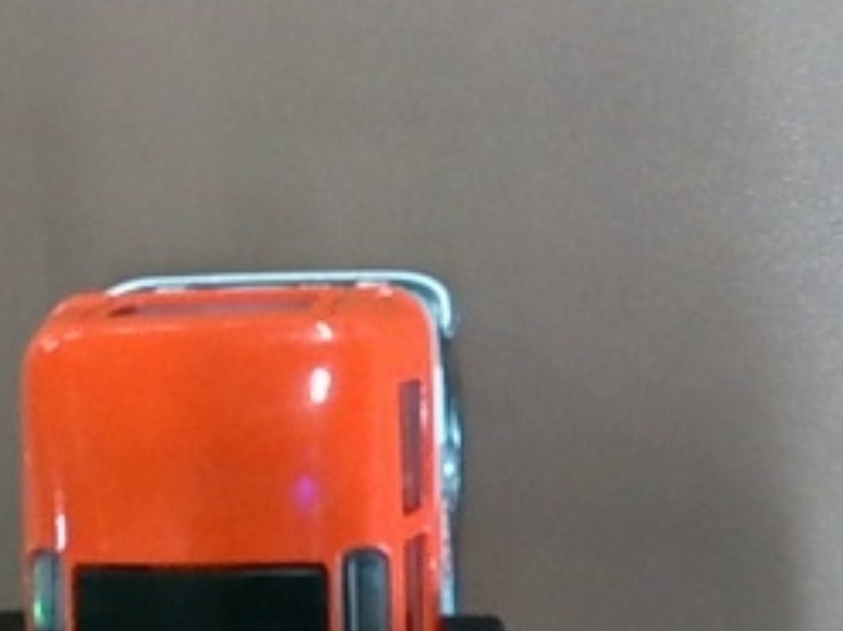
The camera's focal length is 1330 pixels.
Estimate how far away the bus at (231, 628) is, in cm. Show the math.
Physical size ≈ 4.2 cm
Opposite edges: (29, 630), (435, 627)
Size in pixels = √((435 − 29)² + (630 − 627)²) = 406 px
Distance from the camera = focal length × physical size / size in pixels = 1330 × 4.2 / 406 = 13.8 cm
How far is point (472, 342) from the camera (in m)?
0.184
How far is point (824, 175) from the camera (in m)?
0.174
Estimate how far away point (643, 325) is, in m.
0.179
